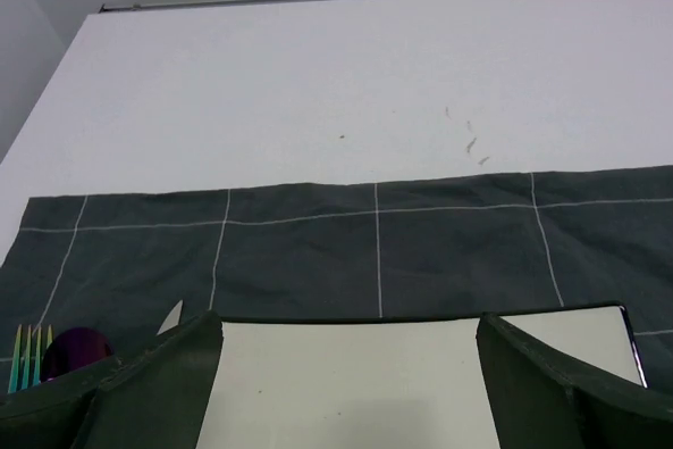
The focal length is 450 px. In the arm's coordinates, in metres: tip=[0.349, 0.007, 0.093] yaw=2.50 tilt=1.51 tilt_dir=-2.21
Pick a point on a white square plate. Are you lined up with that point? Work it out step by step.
White square plate: pixel (363, 417)
Going straight down, the gripper lands at: (361, 406)
Error right in the picture ≈ 0.001 m
Error up in the picture ≈ -0.005 m
Picture right, in the arm's axes = (cos(yaw), sin(yaw)) = (cos(2.50), sin(2.50)) = (-0.801, 0.598)
Picture up, in the arm's axes = (-sin(yaw), cos(yaw)) = (-0.598, -0.801)
Move = error right · picture right + error up · picture up = 0.001 · (-0.801, 0.598) + (-0.005) · (-0.598, -0.801) = (0.002, 0.005) m
New position = tip + move = (0.349, 0.007) + (0.002, 0.005) = (0.351, 0.012) m
Length of the move = √(0.002² + 0.005²) = 0.005 m
Lined up (within 0.02 m)? 0.005 < 0.02, so yes
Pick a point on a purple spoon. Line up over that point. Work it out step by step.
Purple spoon: pixel (70, 347)
Going straight down, the gripper lands at: (361, 406)
Error right in the picture ≈ -0.145 m
Error up in the picture ≈ 0.028 m
Picture right, in the arm's axes = (cos(yaw), sin(yaw)) = (cos(2.50), sin(2.50)) = (-0.801, 0.598)
Picture up, in the arm's axes = (-sin(yaw), cos(yaw)) = (-0.598, -0.801)
Move = error right · picture right + error up · picture up = -0.145 · (-0.801, 0.598) + 0.028 · (-0.598, -0.801) = (0.099, -0.109) m
New position = tip + move = (0.349, 0.007) + (0.099, -0.109) = (0.448, -0.102) m
Length of the move = √(0.099² + (-0.109)²) = 0.147 m
Lined up before moving (within 0.02 m)? 0.147 ≥ 0.02, so no
